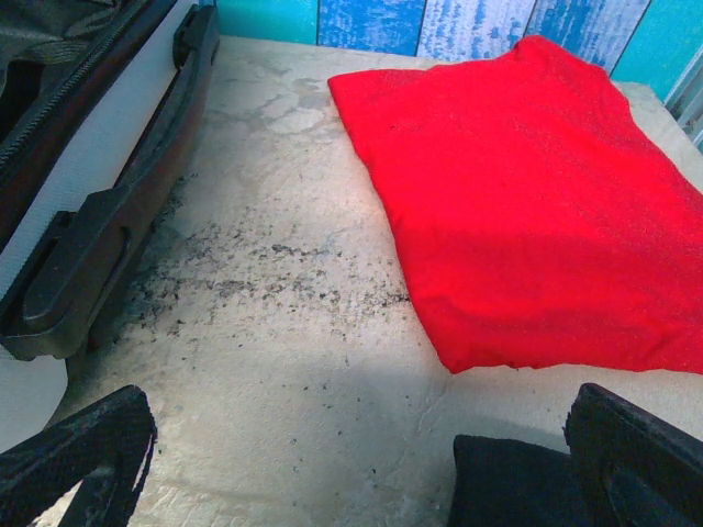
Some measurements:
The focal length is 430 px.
Depth to the point at 193,47, please. (in millimetres)
Answer: around 217mm
The point at 168,143 is how far from the camera? (in millimetres)
Answer: around 169mm
Of the two, the point at 657,171 and the point at 197,98, which is closest to the camera?
Answer: the point at 197,98
Please estimate how far the point at 168,143 lies from the point at 193,47. (in millimetres)
Answer: around 79mm
Out of the point at 259,217 and the point at 41,404, which is closer in?
Answer: the point at 41,404
How far is it from the point at 197,98 over to the point at 234,449? (in millimetres)
Answer: around 157mm
I'd like to know the distance between the point at 41,404 and the point at 259,217. (in millimetres)
Answer: around 136mm
